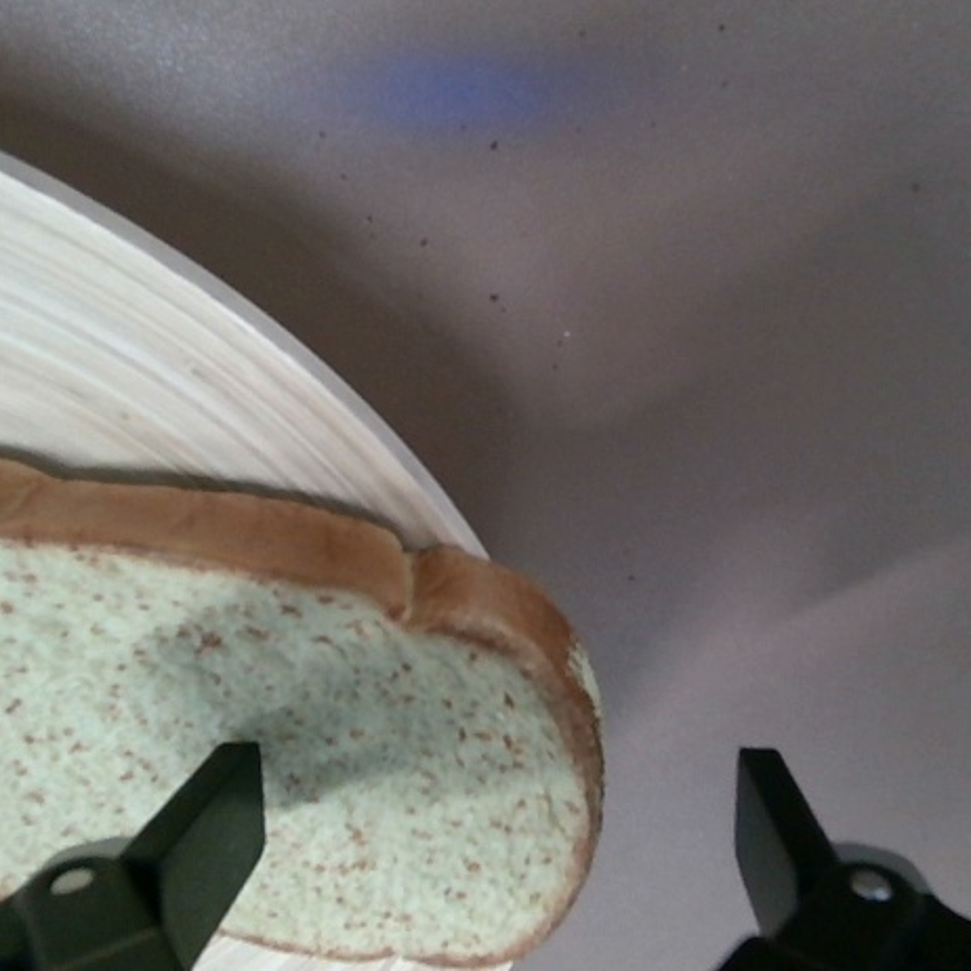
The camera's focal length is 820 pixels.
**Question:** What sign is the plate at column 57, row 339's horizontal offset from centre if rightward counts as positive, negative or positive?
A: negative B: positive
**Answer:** A

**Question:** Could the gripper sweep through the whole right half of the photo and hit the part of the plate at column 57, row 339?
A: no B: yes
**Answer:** A

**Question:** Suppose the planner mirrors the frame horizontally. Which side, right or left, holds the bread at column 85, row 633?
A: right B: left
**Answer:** A

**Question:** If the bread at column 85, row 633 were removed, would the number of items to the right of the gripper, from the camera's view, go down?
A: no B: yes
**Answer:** A

